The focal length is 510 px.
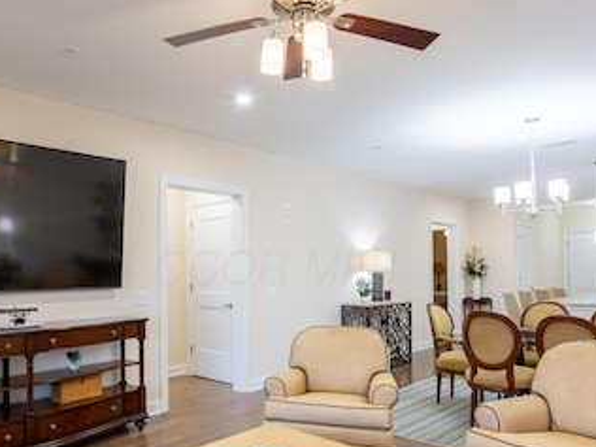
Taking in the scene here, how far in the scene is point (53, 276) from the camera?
13.0 feet

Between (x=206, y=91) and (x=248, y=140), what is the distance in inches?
60.3

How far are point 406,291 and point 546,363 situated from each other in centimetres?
532

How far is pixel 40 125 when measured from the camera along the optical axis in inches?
161

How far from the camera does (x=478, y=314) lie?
4.23 meters

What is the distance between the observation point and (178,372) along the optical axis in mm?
6411

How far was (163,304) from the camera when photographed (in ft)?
15.7

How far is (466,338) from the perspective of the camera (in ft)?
14.1

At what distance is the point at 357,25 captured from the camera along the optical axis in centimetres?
229

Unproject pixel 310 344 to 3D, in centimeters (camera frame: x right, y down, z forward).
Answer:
(9, 94, 389)

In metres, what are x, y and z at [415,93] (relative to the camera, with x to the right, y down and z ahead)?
(0.91, -0.99, 4.15)

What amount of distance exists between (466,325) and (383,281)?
341 cm

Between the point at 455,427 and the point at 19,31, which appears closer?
the point at 19,31

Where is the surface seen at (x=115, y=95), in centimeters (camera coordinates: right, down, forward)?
(-144, -99, 408)

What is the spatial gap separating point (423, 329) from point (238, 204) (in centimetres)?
449

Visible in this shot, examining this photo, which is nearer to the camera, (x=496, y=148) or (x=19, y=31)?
(x=19, y=31)

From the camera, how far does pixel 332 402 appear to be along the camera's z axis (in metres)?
3.31

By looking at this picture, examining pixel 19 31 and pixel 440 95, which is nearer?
pixel 19 31

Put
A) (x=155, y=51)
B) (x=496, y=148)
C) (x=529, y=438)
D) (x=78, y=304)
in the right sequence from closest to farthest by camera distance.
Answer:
(x=529, y=438)
(x=155, y=51)
(x=78, y=304)
(x=496, y=148)

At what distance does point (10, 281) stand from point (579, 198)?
986 centimetres

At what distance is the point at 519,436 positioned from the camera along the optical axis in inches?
104

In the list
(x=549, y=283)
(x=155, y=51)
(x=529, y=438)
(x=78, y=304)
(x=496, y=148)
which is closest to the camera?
(x=529, y=438)

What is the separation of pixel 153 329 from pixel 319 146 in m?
2.68
